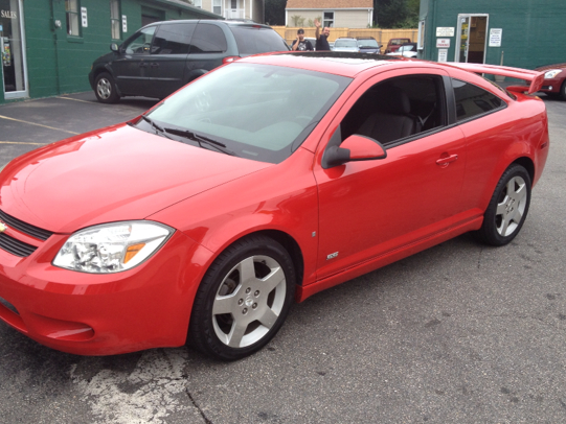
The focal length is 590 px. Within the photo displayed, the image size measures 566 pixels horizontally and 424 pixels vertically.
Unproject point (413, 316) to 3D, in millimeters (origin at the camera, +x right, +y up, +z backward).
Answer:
(788, -633, -3590)

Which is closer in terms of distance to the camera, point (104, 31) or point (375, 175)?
point (375, 175)

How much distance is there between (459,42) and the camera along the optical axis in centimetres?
2389

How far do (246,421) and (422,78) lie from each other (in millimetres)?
2656

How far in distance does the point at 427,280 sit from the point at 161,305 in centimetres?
217

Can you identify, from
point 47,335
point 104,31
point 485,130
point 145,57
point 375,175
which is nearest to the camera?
point 47,335

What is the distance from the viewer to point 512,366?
308cm

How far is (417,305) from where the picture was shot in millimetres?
3750

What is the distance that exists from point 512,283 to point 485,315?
24.8 inches

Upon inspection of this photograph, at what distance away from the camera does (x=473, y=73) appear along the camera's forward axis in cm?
465

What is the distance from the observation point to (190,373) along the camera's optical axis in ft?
9.52

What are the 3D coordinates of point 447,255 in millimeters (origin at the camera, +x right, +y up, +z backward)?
(1286, -339, -4659)

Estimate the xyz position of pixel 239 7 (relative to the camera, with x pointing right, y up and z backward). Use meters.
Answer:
(-3.96, 18.45, -52.80)

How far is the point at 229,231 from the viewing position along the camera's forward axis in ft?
9.06

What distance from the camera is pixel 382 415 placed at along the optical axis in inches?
104

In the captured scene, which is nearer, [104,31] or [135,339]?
[135,339]

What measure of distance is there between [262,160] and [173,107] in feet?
3.93

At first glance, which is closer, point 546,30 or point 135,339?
point 135,339

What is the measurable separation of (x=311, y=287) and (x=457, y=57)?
2281 cm

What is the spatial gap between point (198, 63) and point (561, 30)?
60.4 feet

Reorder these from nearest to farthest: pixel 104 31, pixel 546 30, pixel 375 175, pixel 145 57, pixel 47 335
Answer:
1. pixel 47 335
2. pixel 375 175
3. pixel 145 57
4. pixel 104 31
5. pixel 546 30

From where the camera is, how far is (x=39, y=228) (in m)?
2.65

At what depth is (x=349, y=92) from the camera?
3528mm
